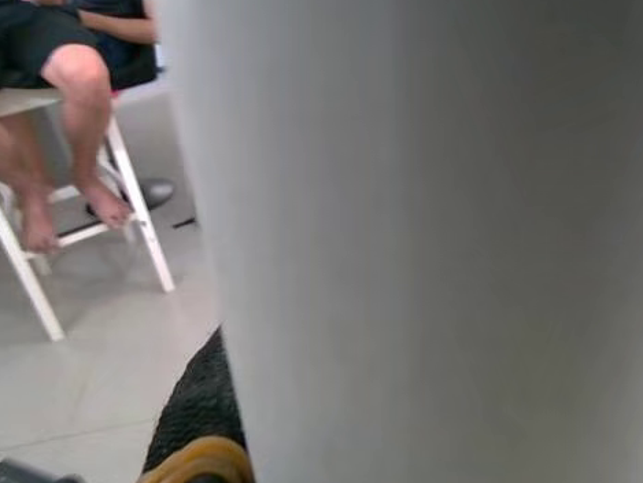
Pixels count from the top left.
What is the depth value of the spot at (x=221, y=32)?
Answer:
7.3 centimetres
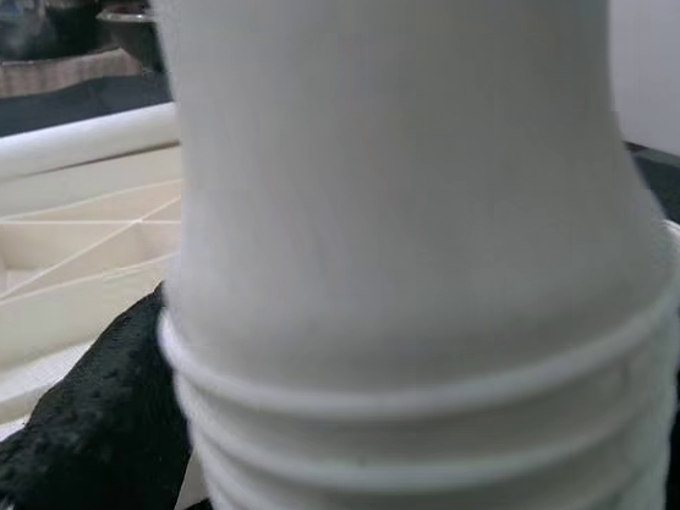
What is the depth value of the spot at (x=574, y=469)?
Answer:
6.0 centimetres
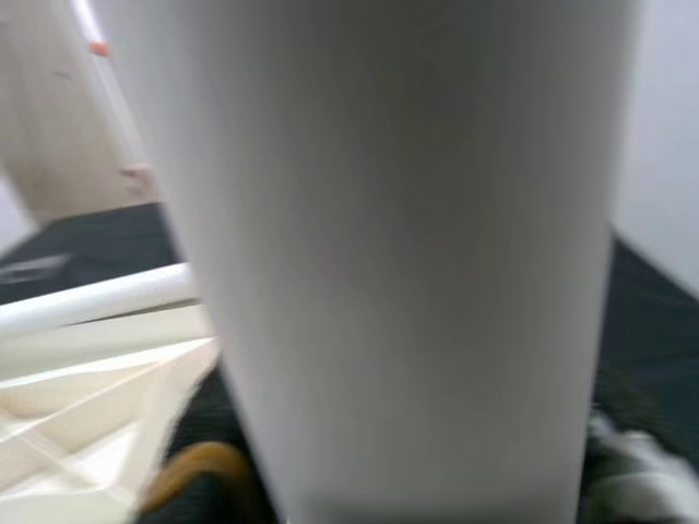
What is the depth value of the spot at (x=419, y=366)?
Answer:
5.6 centimetres
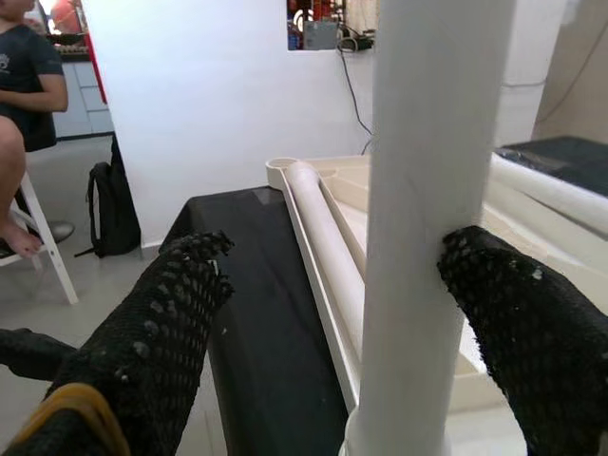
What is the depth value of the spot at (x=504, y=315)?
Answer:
7.6 centimetres
